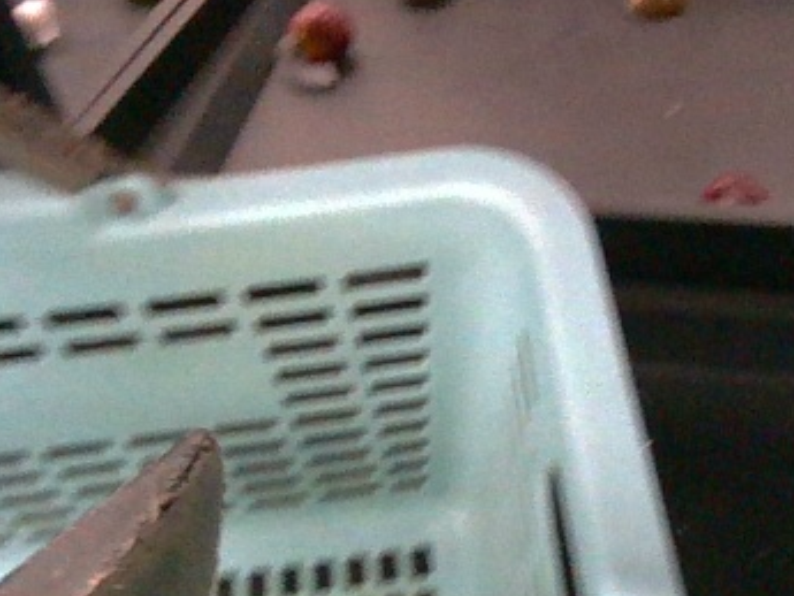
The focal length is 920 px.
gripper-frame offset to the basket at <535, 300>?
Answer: 0.2cm to the left, 6.6cm down, 13.9cm forward
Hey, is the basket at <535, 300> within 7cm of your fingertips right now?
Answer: no
